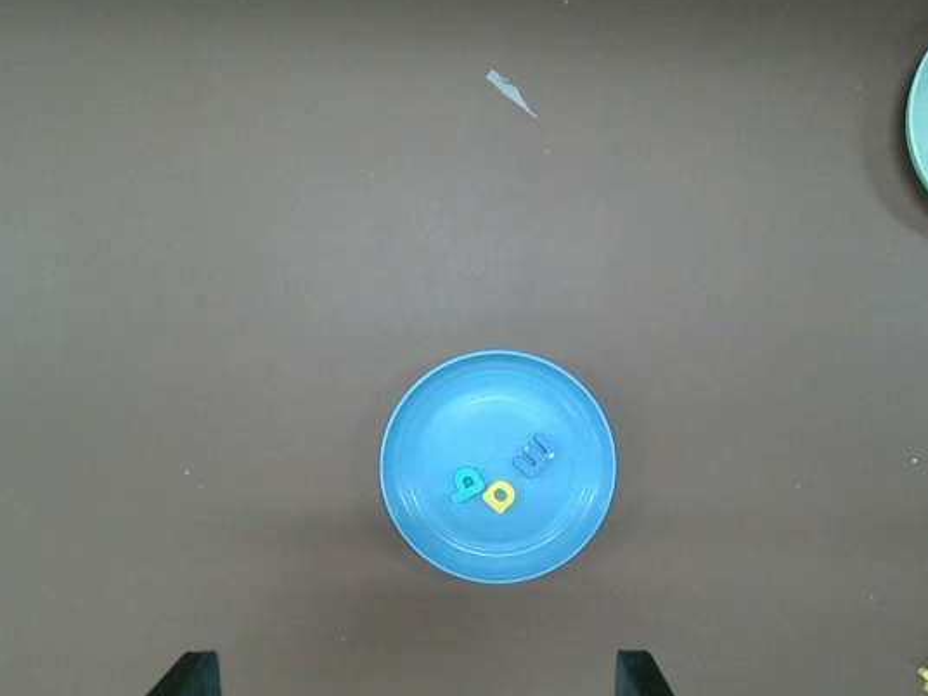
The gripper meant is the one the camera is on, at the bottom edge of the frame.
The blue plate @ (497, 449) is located 16.4 inches from the end effector's fingertips.
